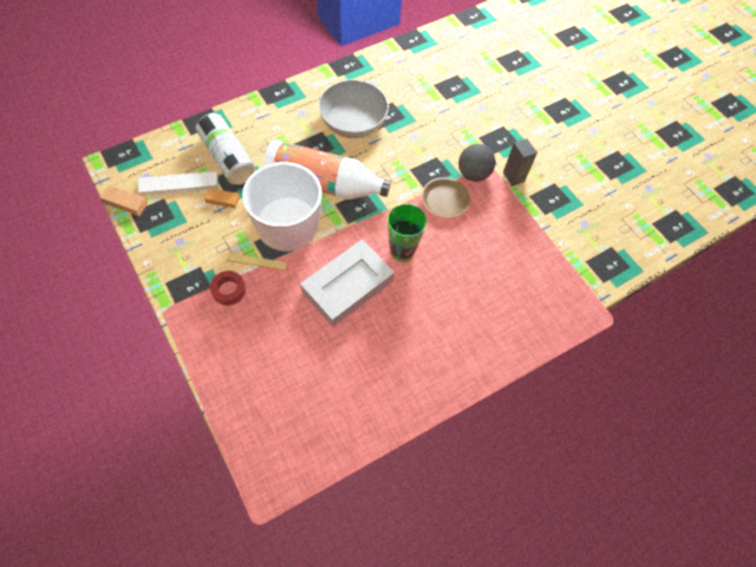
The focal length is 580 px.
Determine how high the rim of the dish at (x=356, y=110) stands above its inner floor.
3.7 cm
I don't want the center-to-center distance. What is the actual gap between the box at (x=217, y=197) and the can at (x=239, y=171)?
1.7 cm
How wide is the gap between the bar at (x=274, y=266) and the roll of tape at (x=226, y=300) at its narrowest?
2.5 cm
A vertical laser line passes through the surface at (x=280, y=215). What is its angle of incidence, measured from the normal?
0 degrees
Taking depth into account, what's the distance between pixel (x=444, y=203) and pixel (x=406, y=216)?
12.0 cm
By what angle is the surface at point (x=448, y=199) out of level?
0 degrees
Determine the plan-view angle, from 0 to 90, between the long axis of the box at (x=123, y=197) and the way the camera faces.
74 degrees
